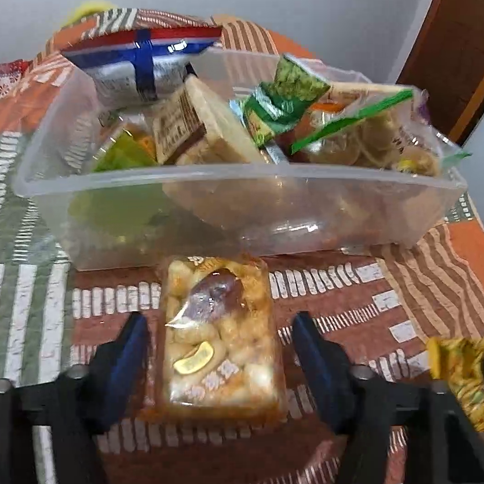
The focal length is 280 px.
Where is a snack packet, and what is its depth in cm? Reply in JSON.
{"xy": [214, 364], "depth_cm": 9.6}
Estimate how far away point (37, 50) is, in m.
0.904
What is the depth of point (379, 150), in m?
0.129
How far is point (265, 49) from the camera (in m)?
0.498
